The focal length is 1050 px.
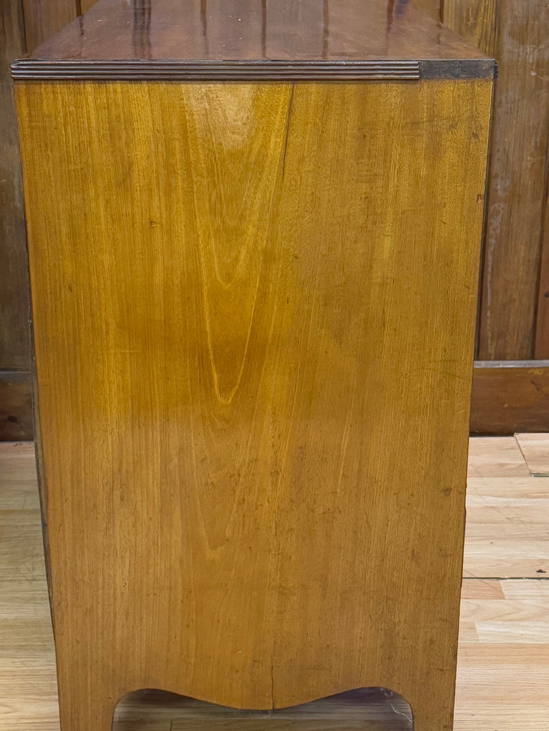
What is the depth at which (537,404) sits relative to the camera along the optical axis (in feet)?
7.12

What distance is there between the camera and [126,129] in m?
1.01

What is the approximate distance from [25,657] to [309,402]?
665 millimetres

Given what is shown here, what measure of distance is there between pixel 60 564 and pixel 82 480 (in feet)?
0.35

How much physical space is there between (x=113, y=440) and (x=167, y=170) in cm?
29

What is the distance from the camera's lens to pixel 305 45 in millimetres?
1100

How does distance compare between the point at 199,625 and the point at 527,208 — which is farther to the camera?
the point at 527,208

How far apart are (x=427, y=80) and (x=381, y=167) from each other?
3.6 inches

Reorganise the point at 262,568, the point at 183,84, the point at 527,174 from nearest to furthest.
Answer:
1. the point at 183,84
2. the point at 262,568
3. the point at 527,174

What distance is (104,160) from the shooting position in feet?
3.35

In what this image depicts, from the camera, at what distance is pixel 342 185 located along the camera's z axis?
3.39 feet

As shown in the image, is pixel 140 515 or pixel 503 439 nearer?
pixel 140 515

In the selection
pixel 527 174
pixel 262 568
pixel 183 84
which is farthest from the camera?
pixel 527 174

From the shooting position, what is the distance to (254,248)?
1.05m

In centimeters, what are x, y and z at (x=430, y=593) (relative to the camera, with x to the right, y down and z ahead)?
(18, 26, 119)

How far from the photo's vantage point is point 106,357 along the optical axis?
3.56 feet

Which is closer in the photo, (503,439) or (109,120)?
(109,120)

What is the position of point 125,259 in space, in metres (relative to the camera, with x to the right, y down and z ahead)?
(-0.15, -0.11, 1.05)

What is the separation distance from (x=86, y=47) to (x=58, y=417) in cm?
38

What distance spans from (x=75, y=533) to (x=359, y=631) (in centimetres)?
34

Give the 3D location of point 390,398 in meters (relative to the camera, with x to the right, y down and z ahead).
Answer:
(0.12, 0.03, 1.11)

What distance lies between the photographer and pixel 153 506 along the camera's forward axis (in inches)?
45.3

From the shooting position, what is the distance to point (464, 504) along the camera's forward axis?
3.76 feet
